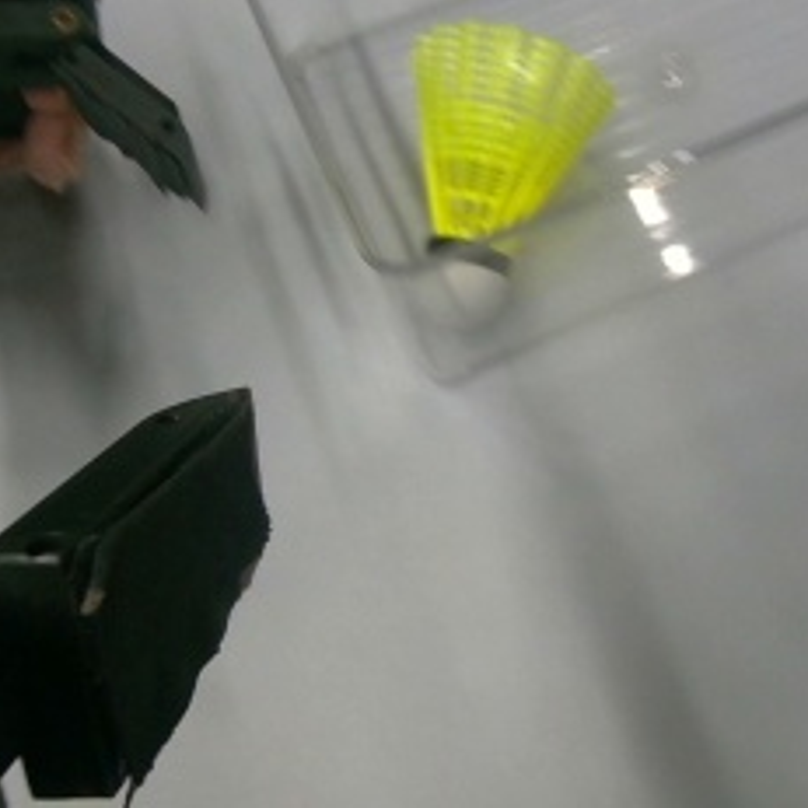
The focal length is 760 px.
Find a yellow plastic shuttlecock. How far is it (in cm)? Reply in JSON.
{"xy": [515, 96], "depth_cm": 22.3}
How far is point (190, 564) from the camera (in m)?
0.07
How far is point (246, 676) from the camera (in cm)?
21.7
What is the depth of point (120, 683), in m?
0.06
